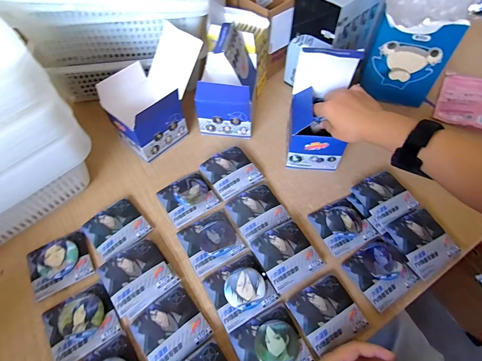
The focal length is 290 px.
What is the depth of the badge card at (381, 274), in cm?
41.7
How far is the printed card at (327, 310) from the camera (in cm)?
38.7
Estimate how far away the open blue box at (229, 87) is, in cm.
51.5
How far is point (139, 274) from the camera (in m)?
0.402
